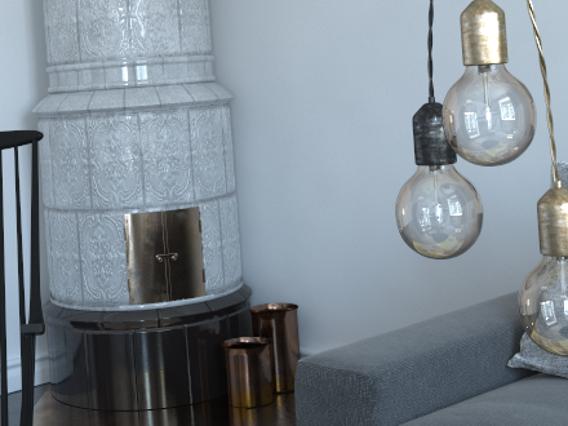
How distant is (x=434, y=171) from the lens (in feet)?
3.19

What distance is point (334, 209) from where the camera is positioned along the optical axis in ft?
13.0

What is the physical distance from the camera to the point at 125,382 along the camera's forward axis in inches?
153

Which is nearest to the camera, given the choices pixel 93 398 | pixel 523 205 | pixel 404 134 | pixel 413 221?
pixel 413 221

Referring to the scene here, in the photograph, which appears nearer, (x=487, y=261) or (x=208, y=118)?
(x=487, y=261)

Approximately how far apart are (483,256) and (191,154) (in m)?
1.04

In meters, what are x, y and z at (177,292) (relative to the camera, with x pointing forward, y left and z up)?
(3.91, 0.37, -0.27)

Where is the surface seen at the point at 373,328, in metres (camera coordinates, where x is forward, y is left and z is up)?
(3.91, -0.30, -0.38)

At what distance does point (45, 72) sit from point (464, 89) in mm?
3560

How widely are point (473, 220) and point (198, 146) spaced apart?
3.00 m

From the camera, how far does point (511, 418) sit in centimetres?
232

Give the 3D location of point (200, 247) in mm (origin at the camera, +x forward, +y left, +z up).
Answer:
(3947, 289, -116)

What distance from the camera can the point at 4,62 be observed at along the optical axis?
414 cm

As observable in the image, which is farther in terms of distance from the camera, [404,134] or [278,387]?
[278,387]

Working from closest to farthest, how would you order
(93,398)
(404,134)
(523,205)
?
(523,205), (404,134), (93,398)

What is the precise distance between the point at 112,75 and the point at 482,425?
2012mm

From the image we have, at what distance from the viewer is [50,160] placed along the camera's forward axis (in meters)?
3.96

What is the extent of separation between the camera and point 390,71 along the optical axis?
3.70 m

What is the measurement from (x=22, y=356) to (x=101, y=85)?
4.66 ft

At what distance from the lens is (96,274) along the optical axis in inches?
153

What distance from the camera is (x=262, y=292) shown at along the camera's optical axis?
14.0 feet

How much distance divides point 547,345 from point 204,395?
3119 millimetres
